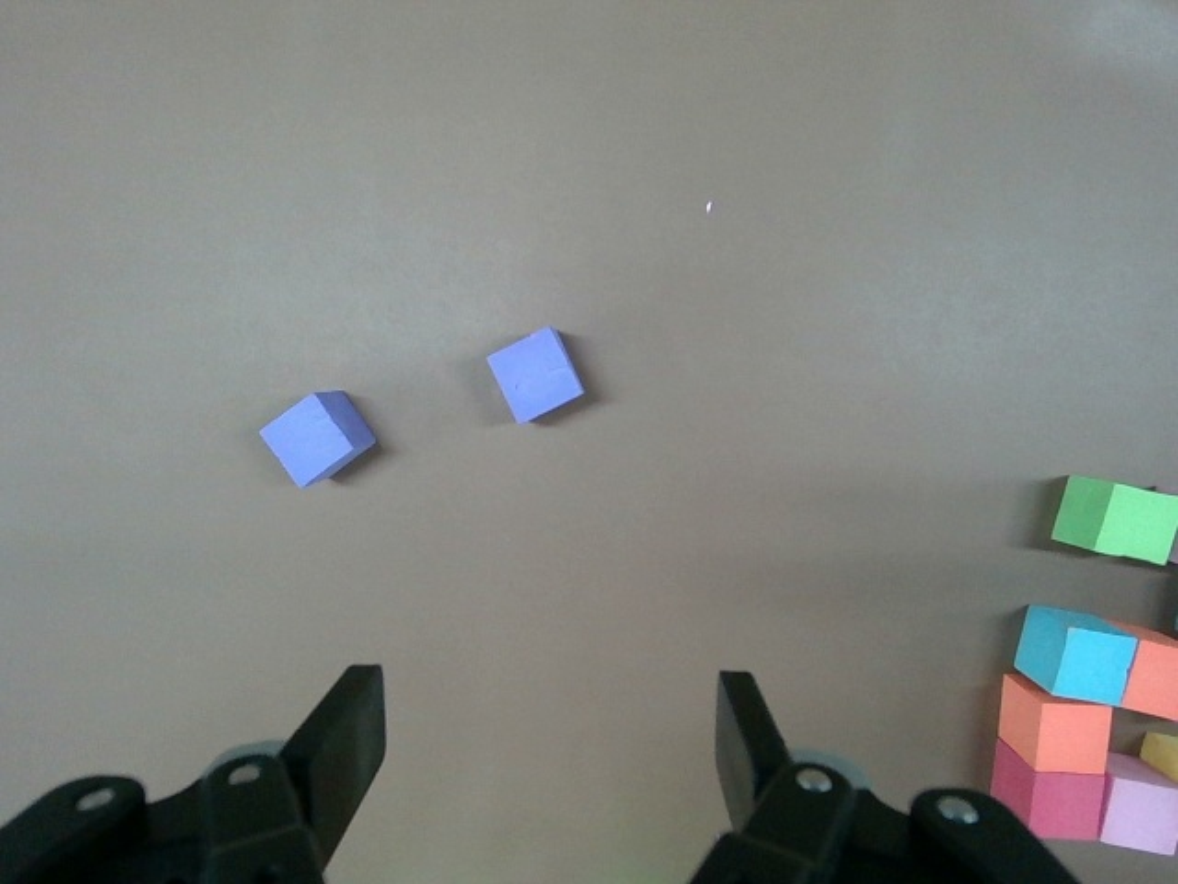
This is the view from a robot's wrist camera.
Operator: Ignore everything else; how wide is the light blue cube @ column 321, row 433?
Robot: approx. 7.7 cm
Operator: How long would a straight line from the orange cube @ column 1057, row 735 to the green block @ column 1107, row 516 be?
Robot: approx. 19.3 cm
